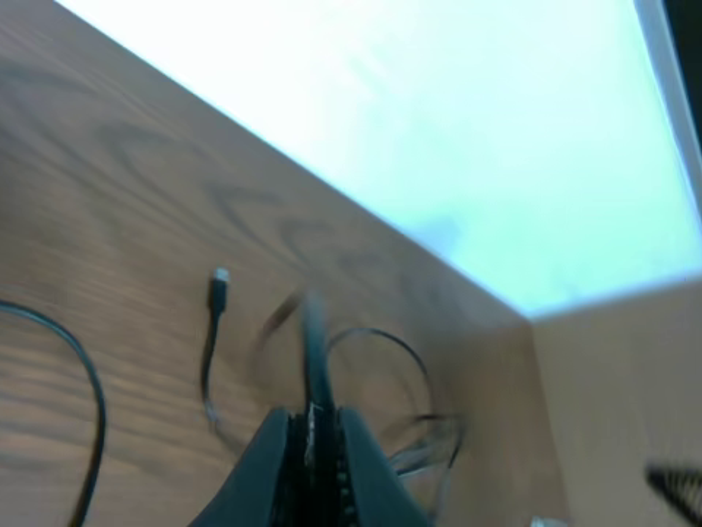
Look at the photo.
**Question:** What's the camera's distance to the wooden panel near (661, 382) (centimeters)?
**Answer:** approximately 94.0 cm

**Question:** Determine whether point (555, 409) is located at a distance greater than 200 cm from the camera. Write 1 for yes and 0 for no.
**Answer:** 0

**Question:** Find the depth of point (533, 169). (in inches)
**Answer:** approximately 24.4 in

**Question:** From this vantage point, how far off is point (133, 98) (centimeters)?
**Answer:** approximately 40.4 cm

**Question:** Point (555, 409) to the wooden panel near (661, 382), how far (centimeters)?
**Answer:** approximately 20.3 cm

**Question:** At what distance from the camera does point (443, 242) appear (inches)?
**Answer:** approximately 30.8 in

